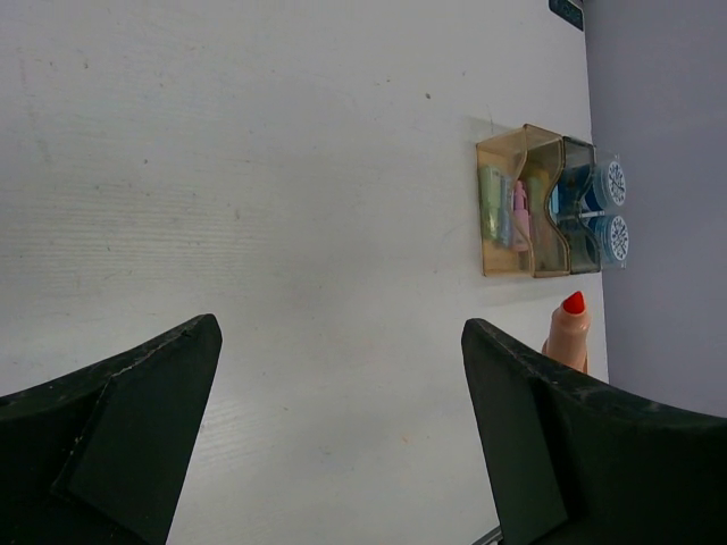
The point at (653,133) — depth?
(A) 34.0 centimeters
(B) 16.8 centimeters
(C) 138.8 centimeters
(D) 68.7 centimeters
D
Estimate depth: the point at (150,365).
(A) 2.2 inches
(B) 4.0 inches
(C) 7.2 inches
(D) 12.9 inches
B
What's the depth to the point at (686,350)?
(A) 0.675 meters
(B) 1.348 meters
A
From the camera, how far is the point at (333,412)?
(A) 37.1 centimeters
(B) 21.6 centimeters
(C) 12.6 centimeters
A
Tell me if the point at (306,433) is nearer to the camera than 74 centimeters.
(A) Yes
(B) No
A
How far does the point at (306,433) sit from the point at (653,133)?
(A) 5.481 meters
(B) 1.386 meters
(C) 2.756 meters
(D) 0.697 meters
D
